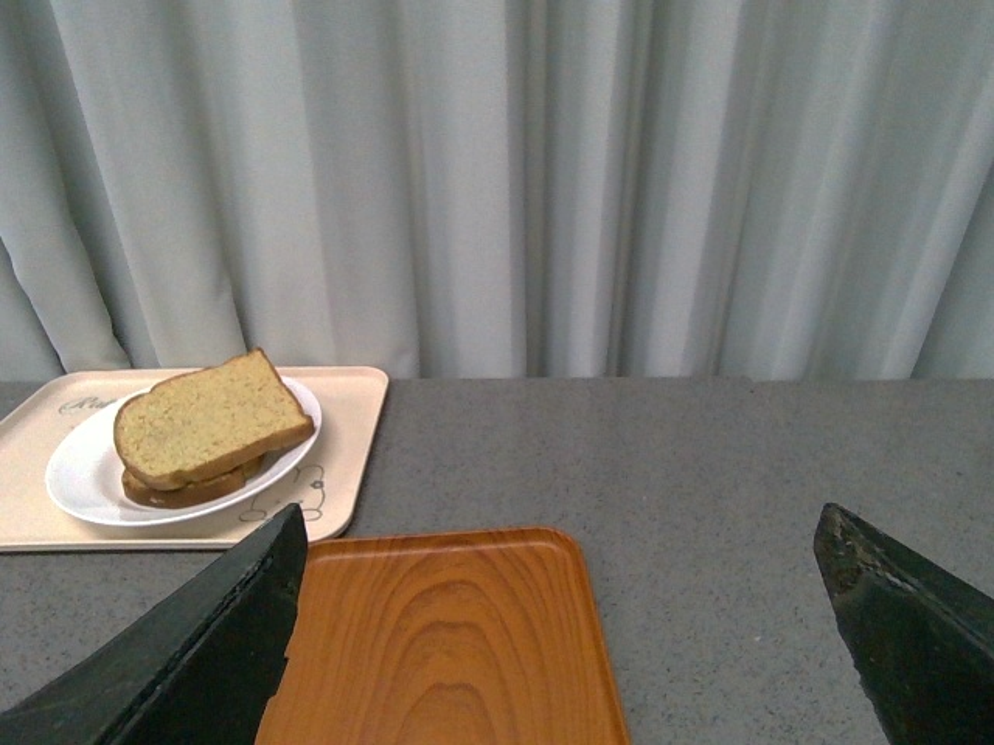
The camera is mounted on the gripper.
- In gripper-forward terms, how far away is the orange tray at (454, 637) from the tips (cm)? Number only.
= 18.7
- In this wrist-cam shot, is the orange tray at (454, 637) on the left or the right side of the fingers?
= left
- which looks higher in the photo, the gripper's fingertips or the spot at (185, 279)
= the spot at (185, 279)
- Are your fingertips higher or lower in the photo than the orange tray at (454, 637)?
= higher
